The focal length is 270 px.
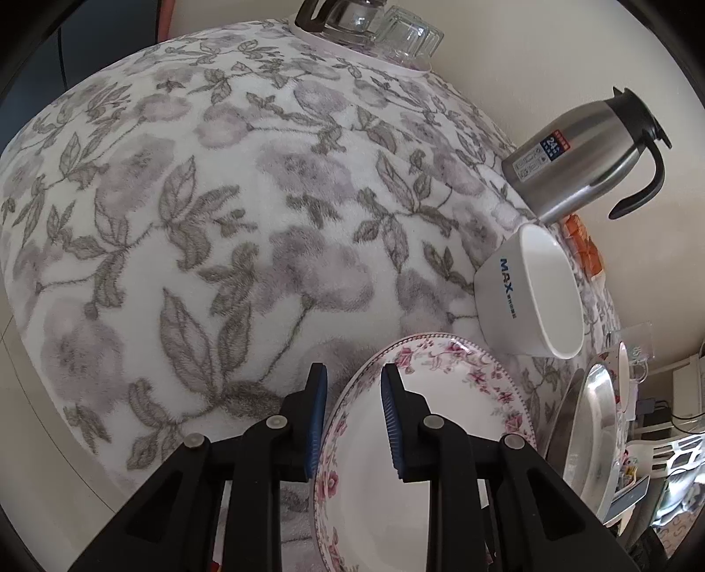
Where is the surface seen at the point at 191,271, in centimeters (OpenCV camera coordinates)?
(-8.9, -1.7, 13.1)

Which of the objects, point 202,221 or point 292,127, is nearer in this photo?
point 202,221

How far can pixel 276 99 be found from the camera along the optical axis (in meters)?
0.19

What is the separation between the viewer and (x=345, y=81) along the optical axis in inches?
9.50

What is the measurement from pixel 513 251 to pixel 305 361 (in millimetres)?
156

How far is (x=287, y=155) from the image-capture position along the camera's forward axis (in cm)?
17.6

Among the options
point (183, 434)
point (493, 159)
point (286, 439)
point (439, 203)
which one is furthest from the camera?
point (493, 159)

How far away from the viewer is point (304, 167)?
178 mm

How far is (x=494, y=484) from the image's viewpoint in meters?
0.06

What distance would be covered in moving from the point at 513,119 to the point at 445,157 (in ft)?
1.16

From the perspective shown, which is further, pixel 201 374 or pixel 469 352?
pixel 469 352

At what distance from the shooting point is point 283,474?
0.07m

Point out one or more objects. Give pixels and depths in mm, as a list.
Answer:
- plate (462, 400): 172 mm
- floral cloth (220, 219): 144 mm

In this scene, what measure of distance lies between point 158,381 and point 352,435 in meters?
0.10

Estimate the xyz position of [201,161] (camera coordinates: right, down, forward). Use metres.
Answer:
(-0.104, -0.098, 0.149)

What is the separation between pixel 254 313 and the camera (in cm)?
13.9

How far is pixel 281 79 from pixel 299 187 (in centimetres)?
15.9

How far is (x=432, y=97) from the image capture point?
313 millimetres
